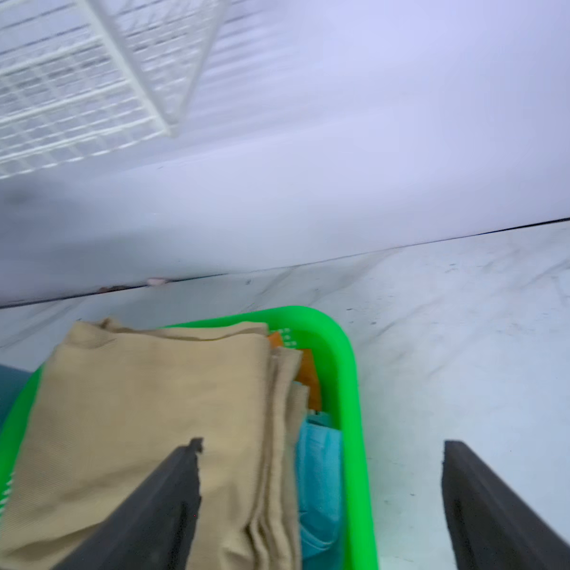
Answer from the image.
Operator: From the fingertips, how far forward (along the gripper axis) is the green basket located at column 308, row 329?
Robot: 8.3 inches.
Operator: Is the green basket leftwards compared to the claw?
Robot: Yes.
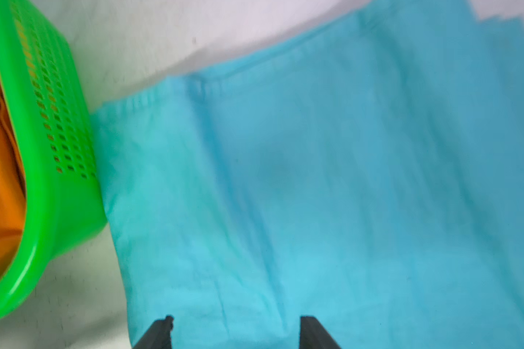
Operator: From the fingertips, how far forward (along the gripper axis) is the green basket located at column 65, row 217?
Robot: 3.0 inches.
Operator: Is the green basket leftwards compared to the claw?
Robot: Yes.
